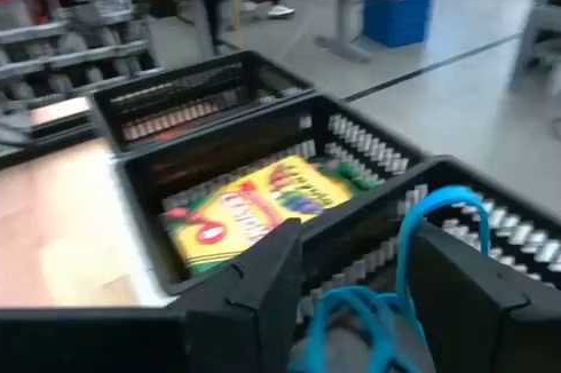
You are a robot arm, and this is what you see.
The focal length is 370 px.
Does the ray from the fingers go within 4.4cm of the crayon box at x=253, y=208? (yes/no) No
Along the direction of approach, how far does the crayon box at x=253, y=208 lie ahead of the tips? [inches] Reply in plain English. The remaining forward travel before the fingers are even with the crayon box at x=253, y=208 is 4.3in.
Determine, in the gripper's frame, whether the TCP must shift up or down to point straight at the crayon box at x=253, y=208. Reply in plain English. For pointing at the crayon box at x=253, y=208, the required vertical shift in the tool frame is down.
